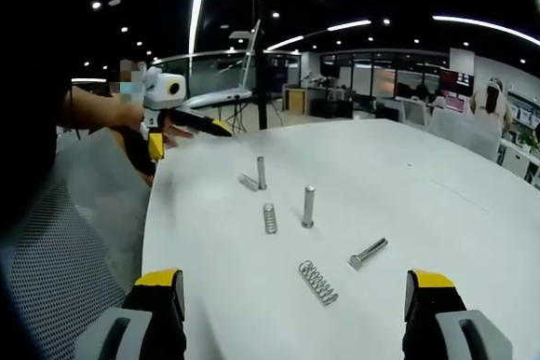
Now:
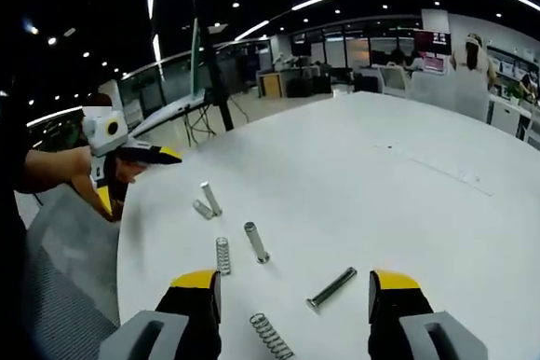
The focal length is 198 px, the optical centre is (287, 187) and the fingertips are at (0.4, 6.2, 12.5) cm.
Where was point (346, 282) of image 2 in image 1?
[379, 249]
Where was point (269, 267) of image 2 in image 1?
[313, 231]
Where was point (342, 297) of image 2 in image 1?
[376, 261]
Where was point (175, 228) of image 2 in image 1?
[218, 194]
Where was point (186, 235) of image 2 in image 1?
[231, 200]
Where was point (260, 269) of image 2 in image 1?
[304, 231]
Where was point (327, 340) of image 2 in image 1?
[366, 291]
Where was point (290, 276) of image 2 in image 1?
[332, 239]
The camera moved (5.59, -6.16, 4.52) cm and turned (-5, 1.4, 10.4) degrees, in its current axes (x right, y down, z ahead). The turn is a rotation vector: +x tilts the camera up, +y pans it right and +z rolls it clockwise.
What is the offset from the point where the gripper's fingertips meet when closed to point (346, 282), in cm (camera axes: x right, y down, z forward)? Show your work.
In image 1: (379, 249)
Lens distortion: too large to triangulate
Estimated depth ≈ 17.9 cm
Right of the camera ≈ 5.9 cm
Down from the camera ≈ 9.6 cm
From the fingertips = (right, down, depth) − fingertips = (5.9, 9.6, 17.9) − (0.4, 6.2, 12.5) = (5.5, 3.4, 5.4) cm
Between the fingers? no
